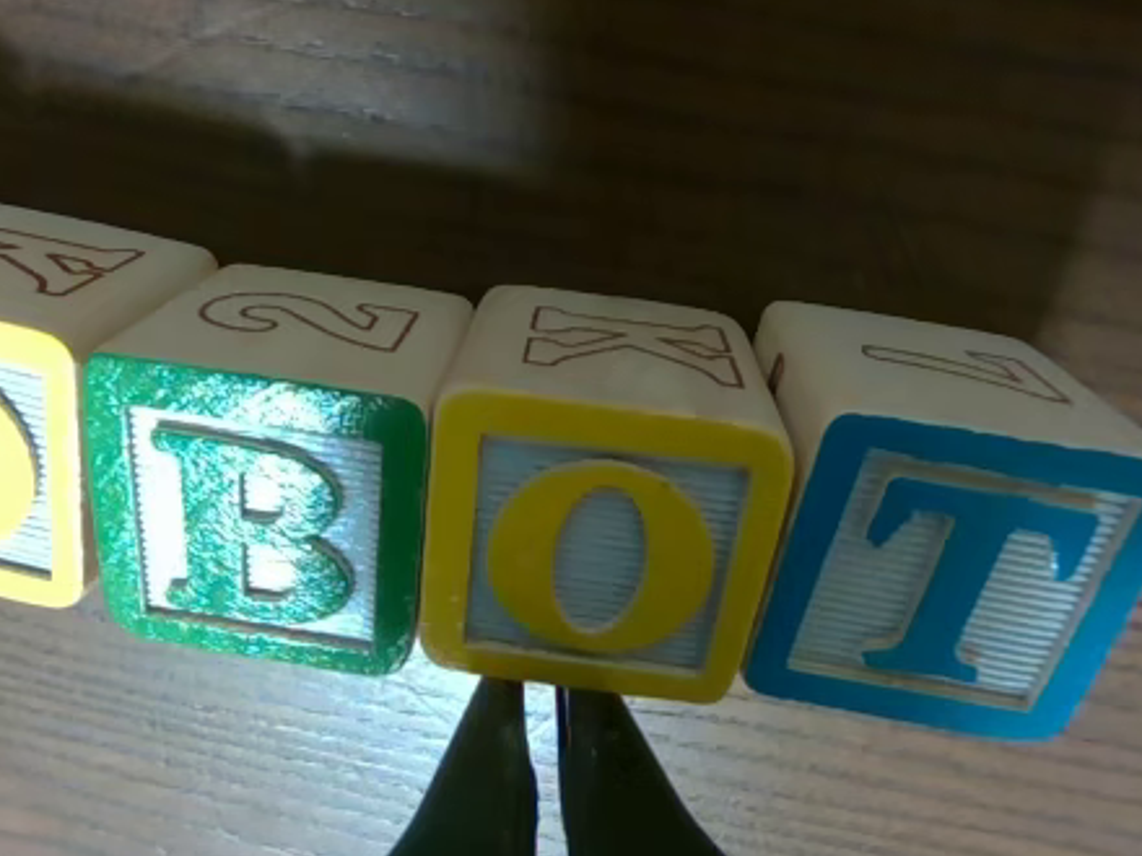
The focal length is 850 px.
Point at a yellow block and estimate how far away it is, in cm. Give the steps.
Location: (585, 660)
Edge pixels: (429, 524), (769, 569)
Size in pixels = √((769 − 429)² + (569 − 524)²) = 343 px
Real size ≈ 2.9 cm
Distance from the camera = focal length × real size ÷ size in pixels = 850 × 2.9 ÷ 343 = 7.2 cm
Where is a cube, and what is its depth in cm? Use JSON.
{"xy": [992, 499], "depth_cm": 6.8}
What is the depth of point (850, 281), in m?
0.091
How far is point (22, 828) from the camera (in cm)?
14.2
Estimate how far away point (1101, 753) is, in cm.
11.4
